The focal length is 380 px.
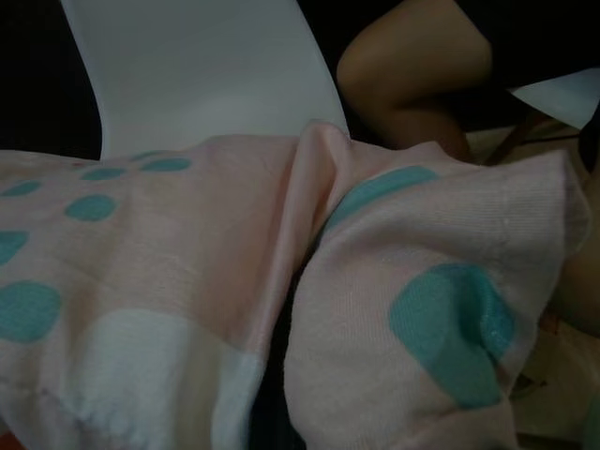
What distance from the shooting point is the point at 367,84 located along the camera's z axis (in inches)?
21.56

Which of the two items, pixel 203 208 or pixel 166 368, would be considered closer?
pixel 166 368

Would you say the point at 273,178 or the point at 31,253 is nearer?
the point at 31,253

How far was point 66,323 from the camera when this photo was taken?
65 mm

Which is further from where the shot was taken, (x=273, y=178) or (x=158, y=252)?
(x=273, y=178)

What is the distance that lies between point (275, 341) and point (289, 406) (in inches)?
0.43

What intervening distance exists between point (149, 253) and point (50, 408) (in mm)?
30

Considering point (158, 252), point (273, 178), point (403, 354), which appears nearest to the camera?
point (403, 354)

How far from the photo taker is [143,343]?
0.063 meters

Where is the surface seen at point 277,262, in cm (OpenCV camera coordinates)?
(-0.4, 0.8, 7.5)

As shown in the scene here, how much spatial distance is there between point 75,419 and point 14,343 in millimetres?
17

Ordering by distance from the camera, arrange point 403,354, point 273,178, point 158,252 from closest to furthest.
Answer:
point 403,354 → point 158,252 → point 273,178

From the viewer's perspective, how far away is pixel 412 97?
0.552 meters

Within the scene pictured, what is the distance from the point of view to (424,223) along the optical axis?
6.5 centimetres

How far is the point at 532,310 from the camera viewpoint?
64 millimetres

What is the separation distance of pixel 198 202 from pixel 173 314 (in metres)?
0.033

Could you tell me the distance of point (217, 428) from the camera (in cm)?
6.2

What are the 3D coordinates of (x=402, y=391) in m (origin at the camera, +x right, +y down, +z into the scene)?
(0.014, 0.024, 0.054)

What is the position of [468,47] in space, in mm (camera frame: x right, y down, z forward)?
(222, -229, 499)

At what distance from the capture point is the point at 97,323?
2.55 inches

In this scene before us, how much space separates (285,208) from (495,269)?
45mm

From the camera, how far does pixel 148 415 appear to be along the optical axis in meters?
0.060

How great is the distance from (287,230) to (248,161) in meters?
0.039
